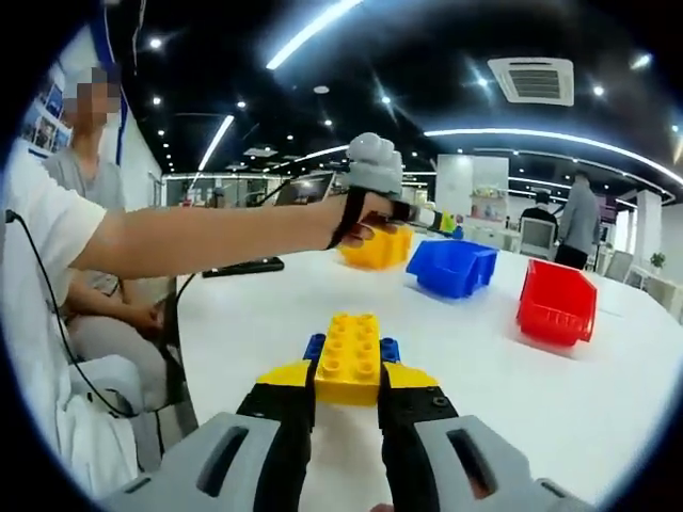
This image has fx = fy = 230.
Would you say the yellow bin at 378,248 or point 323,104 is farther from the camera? Point 323,104
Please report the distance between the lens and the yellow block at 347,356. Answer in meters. 0.11 meters
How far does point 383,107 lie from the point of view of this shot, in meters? 3.06 meters
